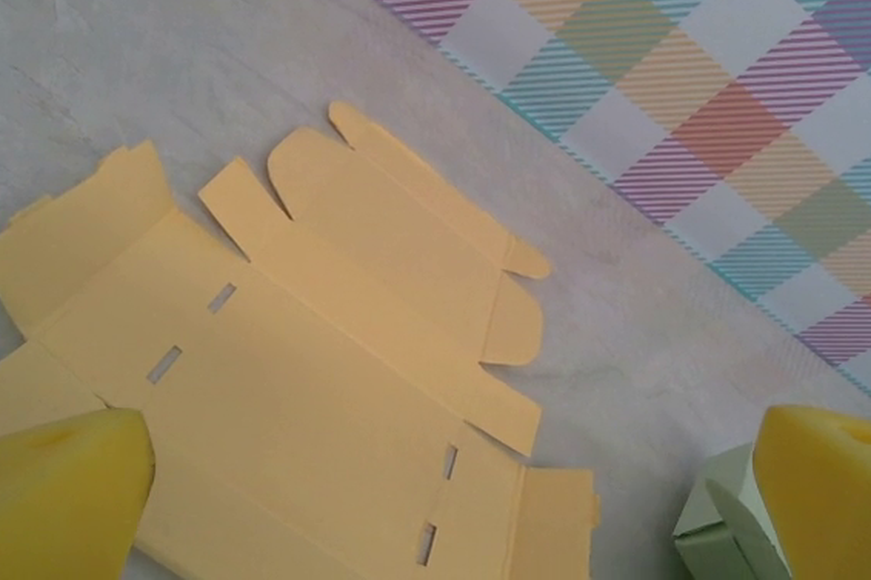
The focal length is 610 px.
> In which direction and by how much should the end effector translate sideways to align with the paper box near (336,433), in m? A rough figure will do. Format: JSON Use signs: + is right.
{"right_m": -0.05}
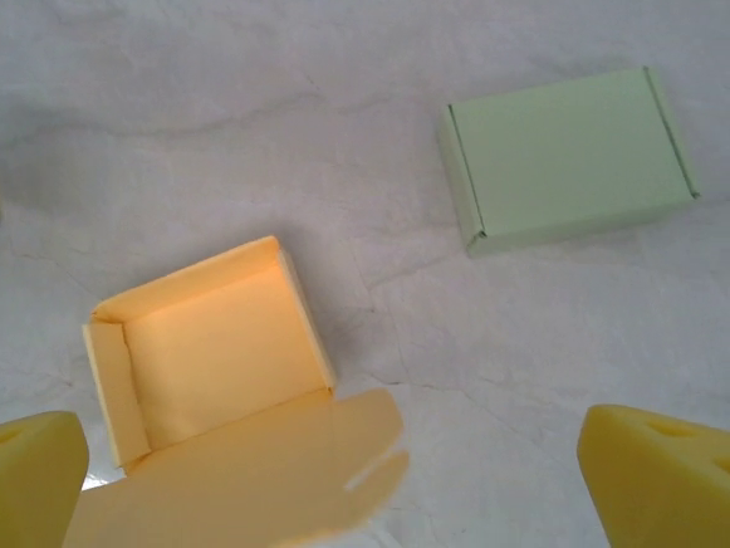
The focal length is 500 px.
> In which direction and by how much should the end effector translate sideways to align with the green box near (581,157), in m? A rough figure will do. Format: JSON Positive means right.
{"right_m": 0.18}
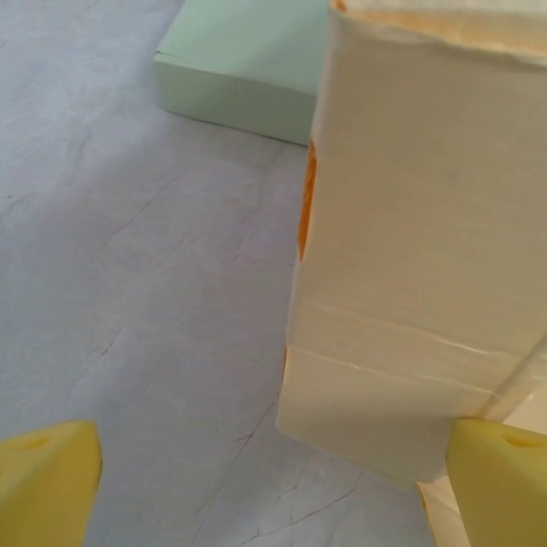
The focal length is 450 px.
> In which direction and by how much should the end effector translate sideways to align with the paper box near (471,234), in m? A rough figure will do. Format: JSON Count right as positive.
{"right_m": 0.03}
